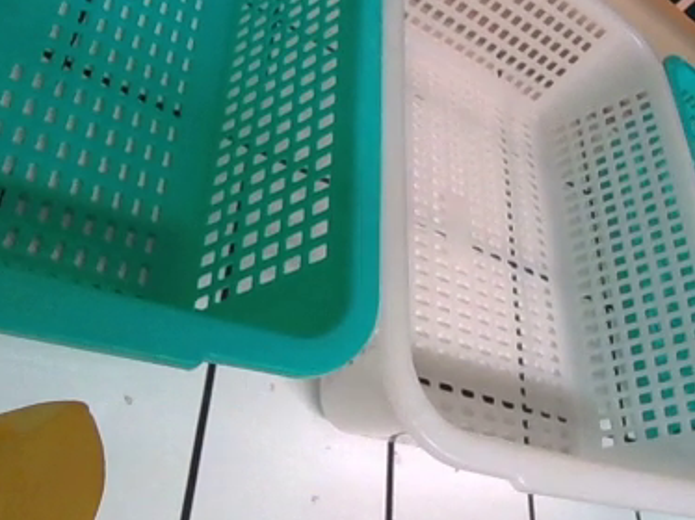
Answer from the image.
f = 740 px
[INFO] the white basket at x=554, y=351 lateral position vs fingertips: Right by 0.07 m.
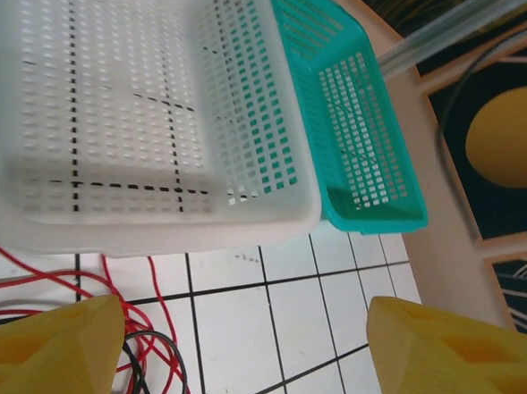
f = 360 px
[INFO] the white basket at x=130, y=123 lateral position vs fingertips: Left by 0.11 m.
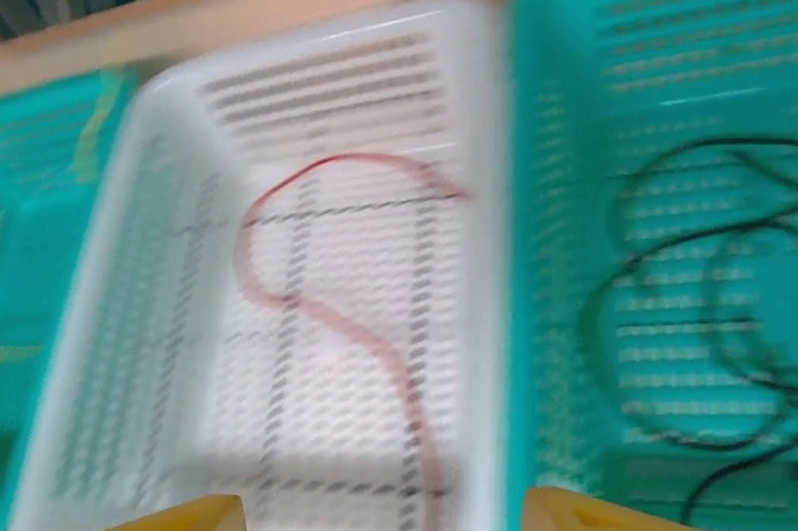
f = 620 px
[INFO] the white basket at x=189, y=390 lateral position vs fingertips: Left by 0.13 m.
